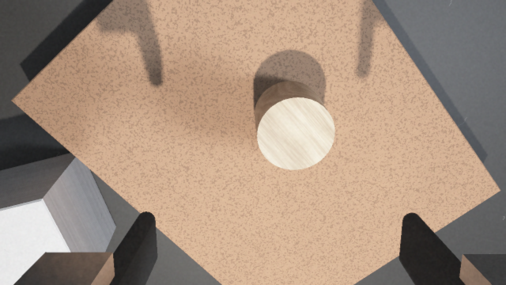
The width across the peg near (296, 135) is 0.032 m.
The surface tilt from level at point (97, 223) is 90°.
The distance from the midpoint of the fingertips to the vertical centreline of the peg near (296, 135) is 0.020 m.
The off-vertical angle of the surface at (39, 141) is 90°.
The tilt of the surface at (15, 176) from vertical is 0°.
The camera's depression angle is 66°.
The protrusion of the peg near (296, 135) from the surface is 0.025 m.
